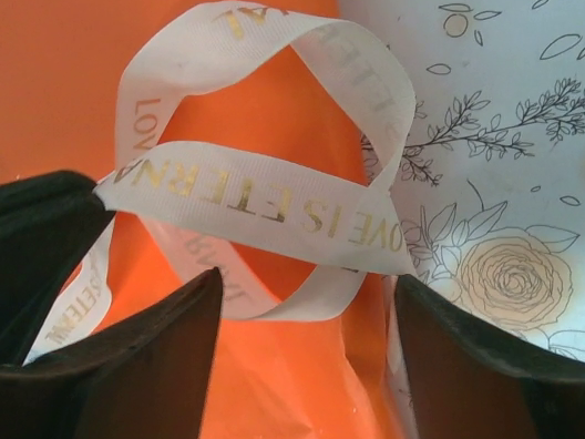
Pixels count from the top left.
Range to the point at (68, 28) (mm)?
196 millimeters
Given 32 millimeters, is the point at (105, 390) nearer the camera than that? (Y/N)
N
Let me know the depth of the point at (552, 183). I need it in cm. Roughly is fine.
14 centimeters
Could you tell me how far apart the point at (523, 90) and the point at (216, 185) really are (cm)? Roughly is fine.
10 centimeters
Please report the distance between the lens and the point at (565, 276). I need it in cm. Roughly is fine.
15 centimeters
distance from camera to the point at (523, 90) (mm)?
135 millimeters
